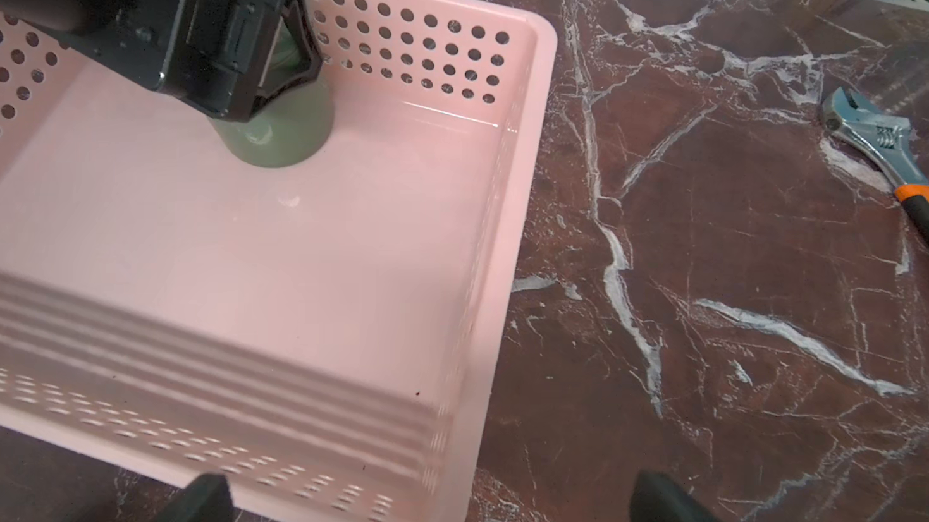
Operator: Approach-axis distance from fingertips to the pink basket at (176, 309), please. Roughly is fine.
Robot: 149 millimeters from the fingertips.
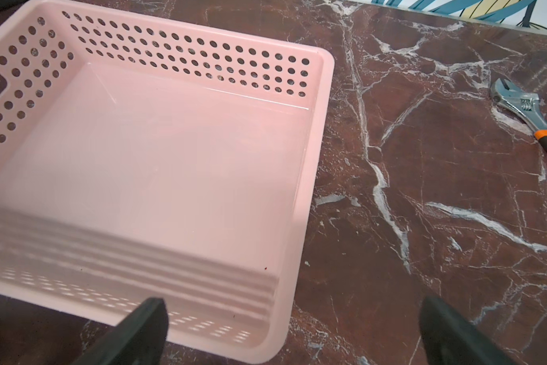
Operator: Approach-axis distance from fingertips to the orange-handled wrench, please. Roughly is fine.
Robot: 289 millimeters from the fingertips.
